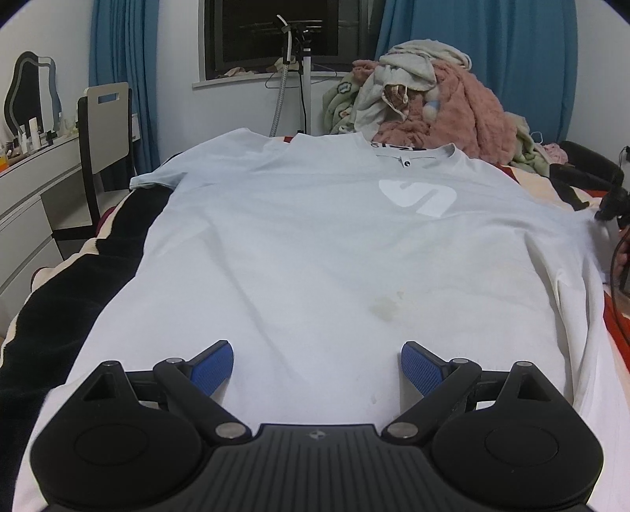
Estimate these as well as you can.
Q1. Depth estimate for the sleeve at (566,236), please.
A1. roughly 318 millimetres

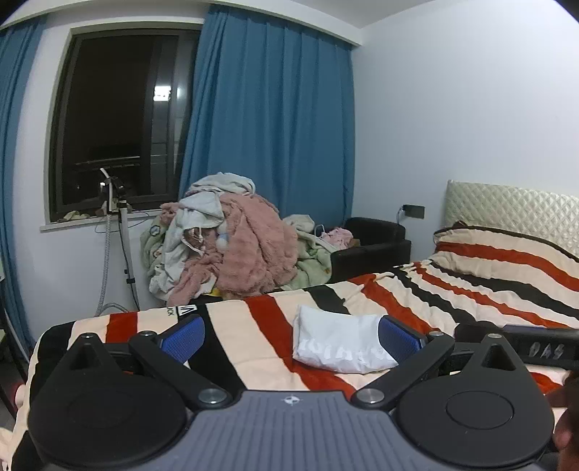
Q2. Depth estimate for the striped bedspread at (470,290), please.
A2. roughly 1023 millimetres

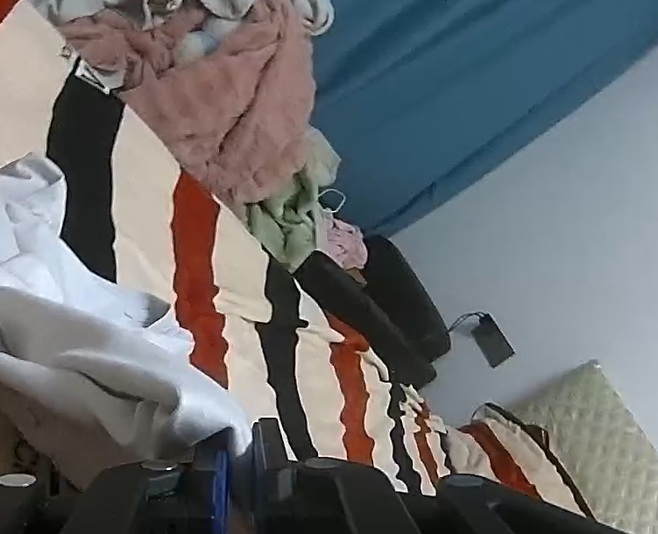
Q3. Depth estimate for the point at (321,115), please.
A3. roughly 2122 millimetres

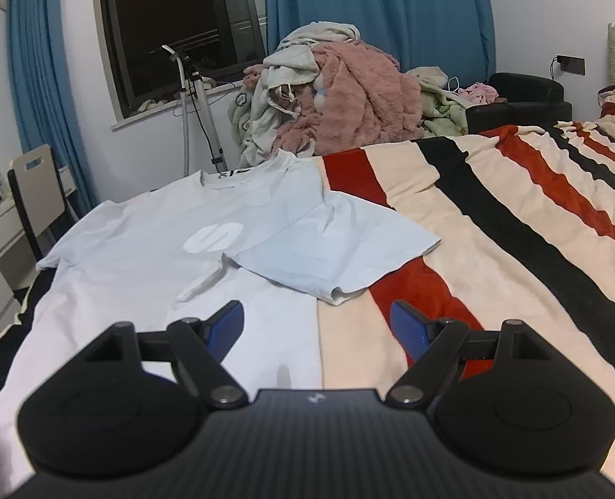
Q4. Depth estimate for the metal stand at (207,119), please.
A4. roughly 1255 millimetres

